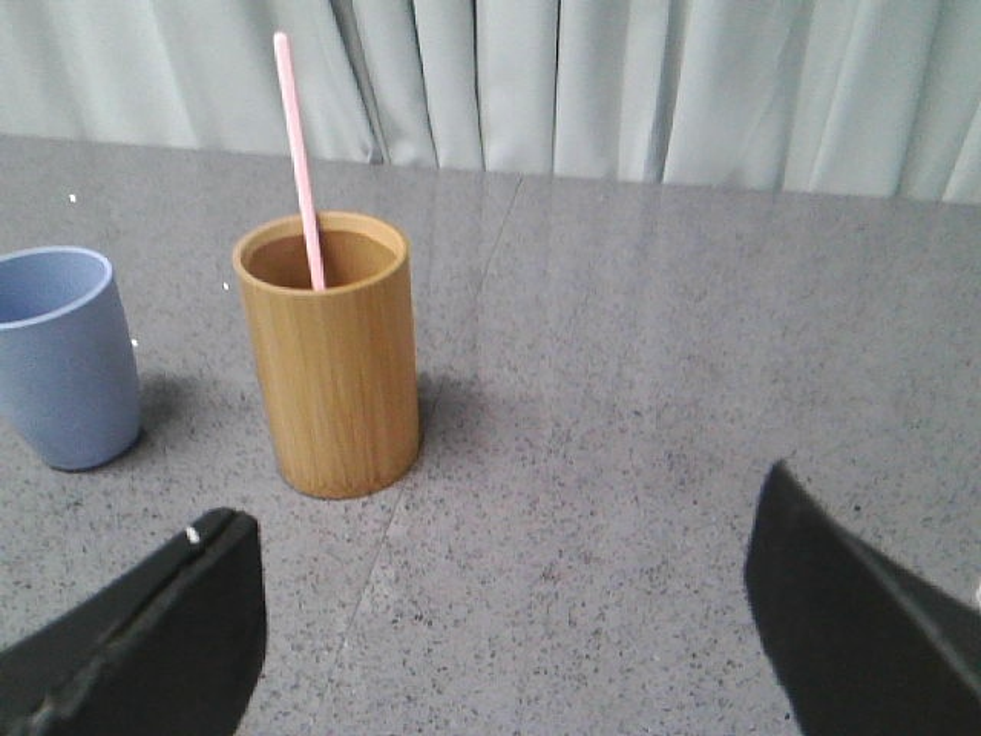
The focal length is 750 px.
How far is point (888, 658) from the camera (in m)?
0.079
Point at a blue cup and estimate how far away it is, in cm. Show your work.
Position in the image: (69, 384)
Opposite edges: (69, 247), (69, 469)
Size in the image = 469 − 247 = 222 px
Actual size ≈ 12.0 cm
Depth = focal length × actual size / size in the image = 750 × 12.0 / 222 = 40.5 cm
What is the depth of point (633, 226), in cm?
66.7
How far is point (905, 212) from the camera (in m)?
0.690
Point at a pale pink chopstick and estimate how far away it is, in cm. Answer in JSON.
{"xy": [284, 57], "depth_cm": 33.9}
